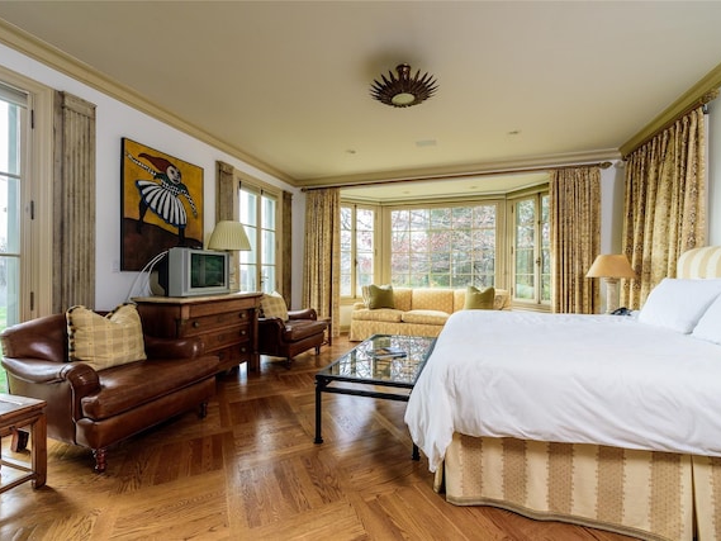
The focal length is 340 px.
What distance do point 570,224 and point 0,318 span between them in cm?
530

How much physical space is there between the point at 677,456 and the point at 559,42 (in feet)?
7.45

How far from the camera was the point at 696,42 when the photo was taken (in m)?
2.02

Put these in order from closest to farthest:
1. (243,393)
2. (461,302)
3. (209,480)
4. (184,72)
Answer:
(209,480) < (184,72) < (243,393) < (461,302)

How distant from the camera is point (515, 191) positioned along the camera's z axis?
529 centimetres

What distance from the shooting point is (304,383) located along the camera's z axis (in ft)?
10.5

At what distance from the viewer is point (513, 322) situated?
2.31 meters

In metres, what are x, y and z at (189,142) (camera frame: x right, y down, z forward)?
(-1.69, -1.27, 3.40)

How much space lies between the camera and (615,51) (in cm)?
211

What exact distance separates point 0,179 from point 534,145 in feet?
14.9

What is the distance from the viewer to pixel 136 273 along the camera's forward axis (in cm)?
290

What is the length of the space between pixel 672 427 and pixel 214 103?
3550 millimetres

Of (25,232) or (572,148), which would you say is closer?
(25,232)

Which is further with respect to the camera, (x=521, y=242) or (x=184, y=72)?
(x=521, y=242)

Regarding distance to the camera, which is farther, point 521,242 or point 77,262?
point 521,242

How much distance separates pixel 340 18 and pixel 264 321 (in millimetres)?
2871

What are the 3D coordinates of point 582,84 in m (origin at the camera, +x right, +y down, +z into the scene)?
(1.69, -1.42, 2.51)

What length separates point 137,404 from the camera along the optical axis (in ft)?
6.22

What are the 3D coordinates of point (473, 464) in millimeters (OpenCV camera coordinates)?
(512, 877, 1504)

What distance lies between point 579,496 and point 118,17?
3.33m

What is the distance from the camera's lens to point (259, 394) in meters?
2.92

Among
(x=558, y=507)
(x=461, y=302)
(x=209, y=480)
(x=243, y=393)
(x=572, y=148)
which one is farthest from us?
(x=461, y=302)

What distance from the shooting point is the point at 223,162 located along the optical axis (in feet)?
12.5
